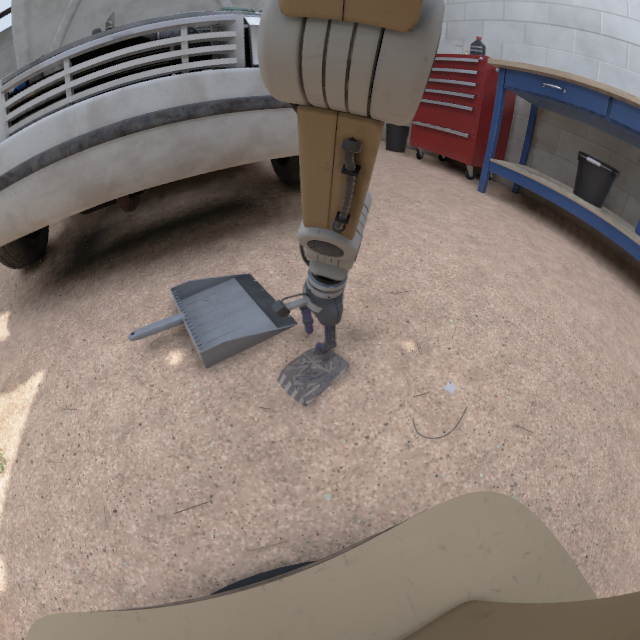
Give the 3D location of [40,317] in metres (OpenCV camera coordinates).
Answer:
(-0.890, -0.008, 0.610)

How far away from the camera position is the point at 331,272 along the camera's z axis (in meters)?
0.40

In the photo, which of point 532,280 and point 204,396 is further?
point 532,280

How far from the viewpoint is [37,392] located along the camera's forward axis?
0.43m

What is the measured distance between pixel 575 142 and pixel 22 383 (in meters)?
2.92

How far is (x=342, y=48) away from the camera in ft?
0.29

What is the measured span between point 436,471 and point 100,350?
0.73m

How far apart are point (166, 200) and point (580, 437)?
1830 mm

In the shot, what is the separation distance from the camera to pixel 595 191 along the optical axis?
935 mm

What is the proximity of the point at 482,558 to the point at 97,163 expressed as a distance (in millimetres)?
847

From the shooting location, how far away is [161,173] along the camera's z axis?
0.53 m

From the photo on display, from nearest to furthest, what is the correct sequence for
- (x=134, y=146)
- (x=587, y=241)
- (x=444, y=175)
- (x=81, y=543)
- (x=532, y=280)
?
(x=81, y=543) → (x=134, y=146) → (x=532, y=280) → (x=587, y=241) → (x=444, y=175)

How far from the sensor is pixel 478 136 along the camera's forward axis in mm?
1495

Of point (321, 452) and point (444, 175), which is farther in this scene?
point (444, 175)

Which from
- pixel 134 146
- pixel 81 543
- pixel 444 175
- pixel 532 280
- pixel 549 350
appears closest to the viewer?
pixel 81 543

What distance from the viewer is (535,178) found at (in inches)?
45.29

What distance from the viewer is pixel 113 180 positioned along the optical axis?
47.5cm

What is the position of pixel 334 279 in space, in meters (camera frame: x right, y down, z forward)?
(0.021, -0.057, 0.405)

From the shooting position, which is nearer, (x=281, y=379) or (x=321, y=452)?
(x=321, y=452)

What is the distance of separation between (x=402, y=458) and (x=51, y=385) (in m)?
0.75

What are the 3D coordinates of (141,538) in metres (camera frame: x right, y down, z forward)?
(-0.261, 0.320, 0.277)

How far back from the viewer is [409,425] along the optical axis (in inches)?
17.44

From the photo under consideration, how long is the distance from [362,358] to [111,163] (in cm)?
68.3
